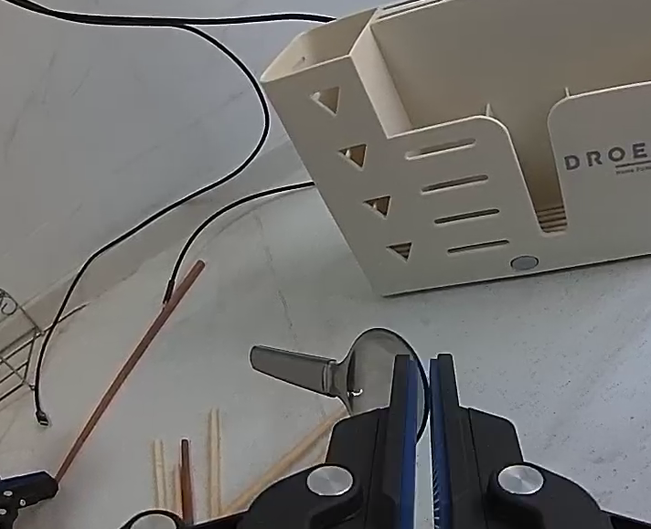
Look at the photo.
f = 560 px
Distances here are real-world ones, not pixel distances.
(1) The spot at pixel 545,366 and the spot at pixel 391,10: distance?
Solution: 0.214 m
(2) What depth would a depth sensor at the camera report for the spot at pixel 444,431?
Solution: 0.094 m
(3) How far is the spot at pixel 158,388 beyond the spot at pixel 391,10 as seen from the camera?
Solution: 0.135 m
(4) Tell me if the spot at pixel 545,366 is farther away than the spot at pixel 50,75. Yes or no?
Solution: no
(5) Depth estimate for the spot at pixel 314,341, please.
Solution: 0.382 m
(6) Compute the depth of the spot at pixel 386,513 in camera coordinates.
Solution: 0.078 m
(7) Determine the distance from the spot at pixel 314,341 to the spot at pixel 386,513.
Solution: 0.305 m
